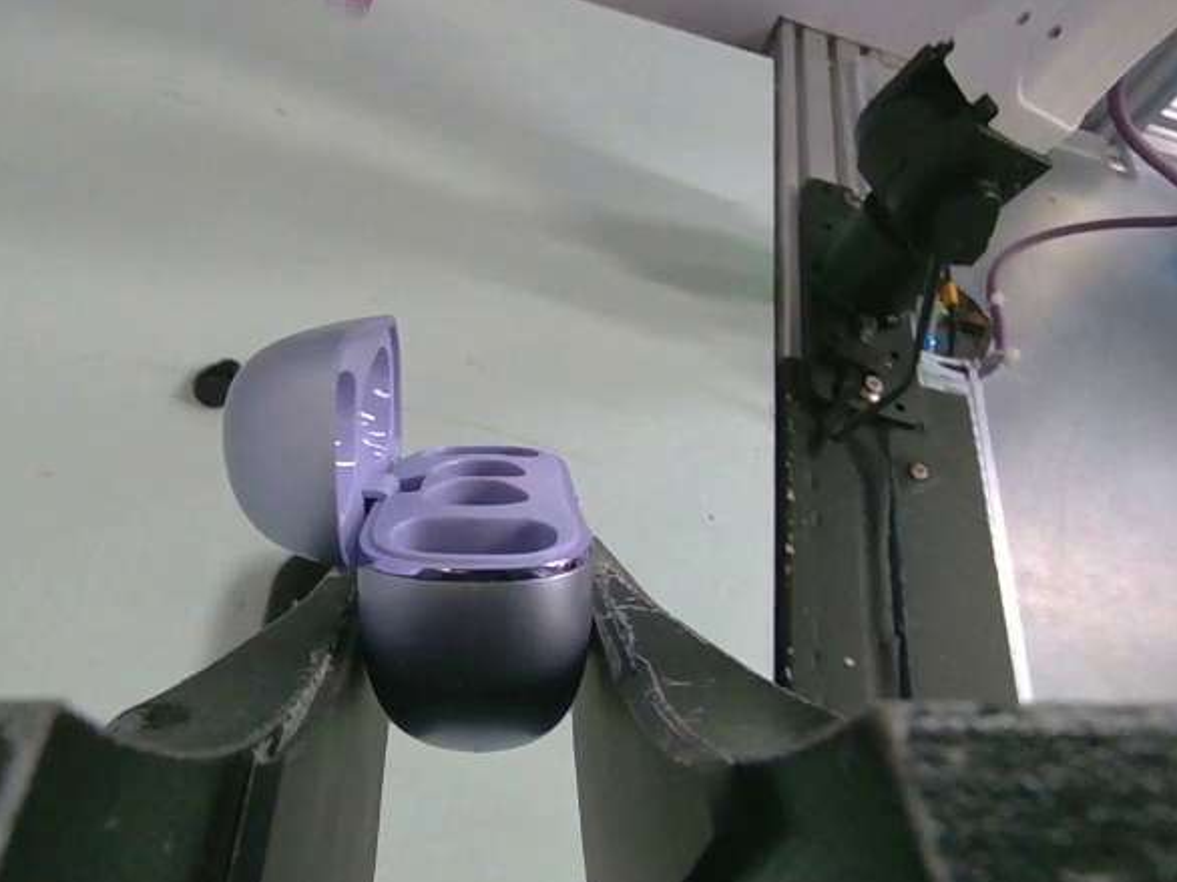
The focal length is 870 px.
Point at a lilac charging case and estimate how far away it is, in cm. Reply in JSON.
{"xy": [450, 525], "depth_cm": 9.8}
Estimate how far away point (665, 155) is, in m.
0.602
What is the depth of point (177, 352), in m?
0.431
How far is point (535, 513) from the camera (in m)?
0.102
